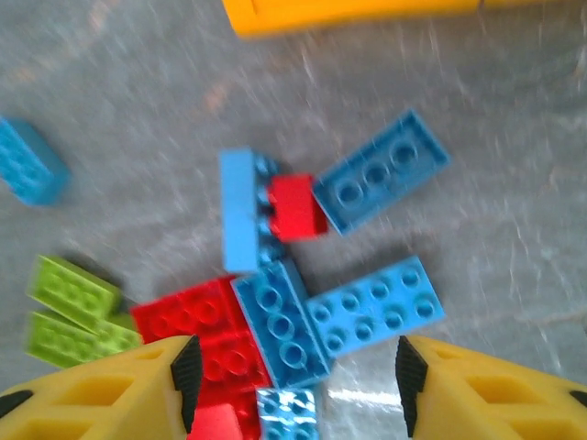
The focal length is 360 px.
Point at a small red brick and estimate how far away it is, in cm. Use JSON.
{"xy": [295, 207], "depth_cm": 17.9}
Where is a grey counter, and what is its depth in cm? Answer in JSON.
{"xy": [514, 166], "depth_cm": 17.9}
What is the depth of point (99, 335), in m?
0.23
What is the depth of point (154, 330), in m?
0.21
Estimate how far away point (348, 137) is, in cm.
20.3
